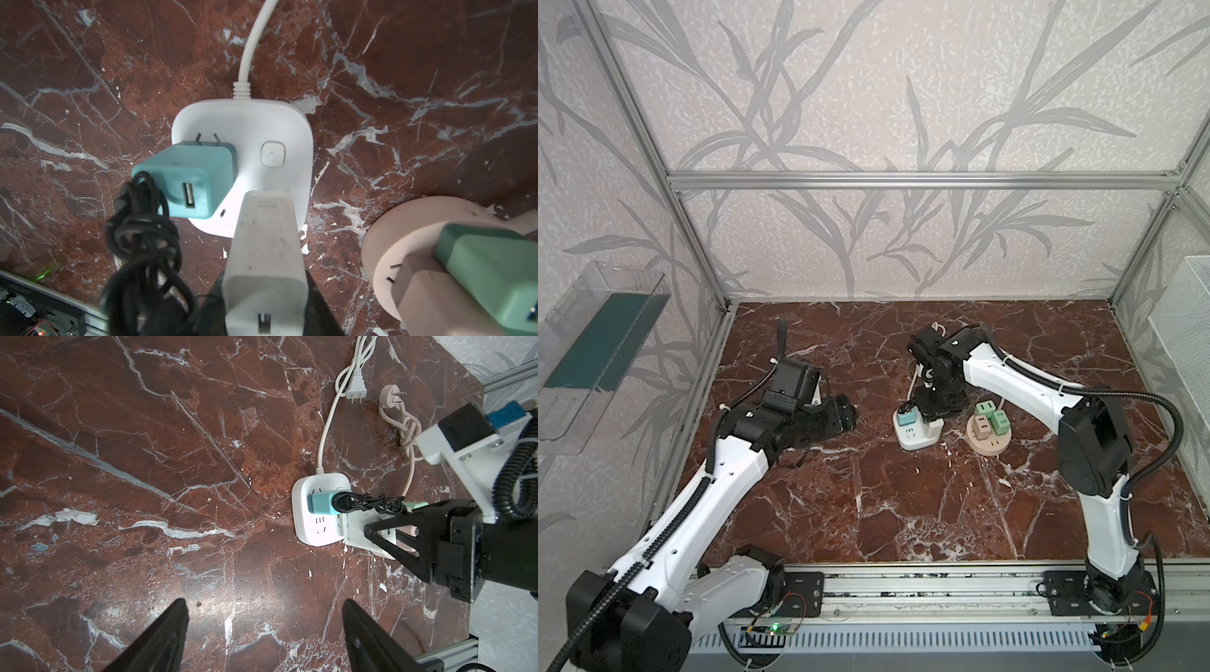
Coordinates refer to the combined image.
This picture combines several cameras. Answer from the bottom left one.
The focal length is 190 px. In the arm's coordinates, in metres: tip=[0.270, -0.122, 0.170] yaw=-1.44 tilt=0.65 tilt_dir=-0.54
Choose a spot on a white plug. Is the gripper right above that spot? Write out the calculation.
White plug: pixel (356, 529)
Going straight down, the gripper lands at: (211, 549)
Gap right in the picture ≈ 0.178 m
Gap up in the picture ≈ 0.022 m
Picture right, in the arm's axes = (cos(yaw), sin(yaw)) = (cos(-1.44), sin(-1.44)) = (0.130, -0.991)
Picture up, in the arm's axes = (-sin(yaw), cos(yaw)) = (0.991, 0.130)
Move = gap right × picture right + gap up × picture up = 0.178 × (0.130, -0.991) + 0.022 × (0.991, 0.130) = (0.045, -0.174) m
Goal = tip + move = (0.270, -0.122) + (0.045, -0.174) = (0.315, -0.296) m
Distance to move = √(0.045² + (-0.174)²) = 0.180 m
Lined up (within 0.02 m)? 0.180 ≥ 0.02, so no
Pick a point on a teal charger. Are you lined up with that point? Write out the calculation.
Teal charger: pixel (321, 507)
Going straight down, the gripper lands at: (211, 549)
Gap right in the picture ≈ 0.130 m
Gap up in the picture ≈ 0.050 m
Picture right, in the arm's axes = (cos(yaw), sin(yaw)) = (cos(-1.44), sin(-1.44)) = (0.130, -0.991)
Picture up, in the arm's axes = (-sin(yaw), cos(yaw)) = (0.991, 0.130)
Move = gap right × picture right + gap up × picture up = 0.130 × (0.130, -0.991) + 0.050 × (0.991, 0.130) = (0.066, -0.122) m
Goal = tip + move = (0.270, -0.122) + (0.066, -0.122) = (0.336, -0.244) m
Distance to move = √(0.066² + (-0.122)²) = 0.139 m
Lined up (within 0.02 m)? 0.139 ≥ 0.02, so no
